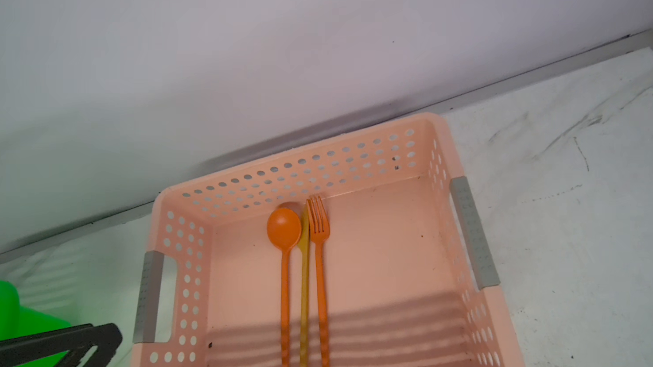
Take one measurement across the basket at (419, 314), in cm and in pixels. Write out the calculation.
Real size ~ 29.6 cm
Edge pixels: (140, 295), (491, 257)
Size in the image = sqrt((491 - 140)**2 + (295 - 257)**2) = 353 px
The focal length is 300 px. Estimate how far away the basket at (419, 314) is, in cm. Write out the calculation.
Distance from the camera = focal length * real size / size in the image = 300 * 29.6 / 353 = 25.2 cm
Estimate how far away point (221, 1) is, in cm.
24.2
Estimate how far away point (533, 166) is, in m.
0.298
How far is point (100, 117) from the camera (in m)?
0.316
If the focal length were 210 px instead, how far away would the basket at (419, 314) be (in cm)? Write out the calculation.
Distance from the camera = focal length * real size / size in the image = 210 * 29.6 / 353 = 17.6 cm
